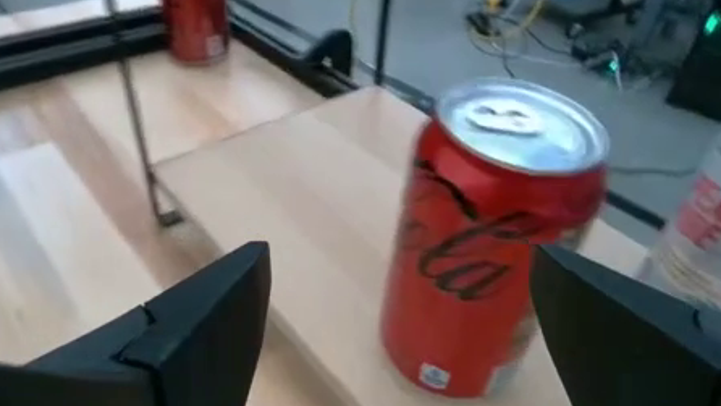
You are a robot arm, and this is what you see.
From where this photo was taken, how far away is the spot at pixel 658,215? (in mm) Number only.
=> 1762
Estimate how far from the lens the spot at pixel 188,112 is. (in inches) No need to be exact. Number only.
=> 18
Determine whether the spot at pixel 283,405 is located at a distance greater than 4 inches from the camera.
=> Yes
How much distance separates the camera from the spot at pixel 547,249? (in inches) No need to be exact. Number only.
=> 4
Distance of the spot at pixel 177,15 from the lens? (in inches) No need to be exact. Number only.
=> 19
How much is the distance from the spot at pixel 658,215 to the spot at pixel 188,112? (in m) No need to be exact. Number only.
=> 1.74
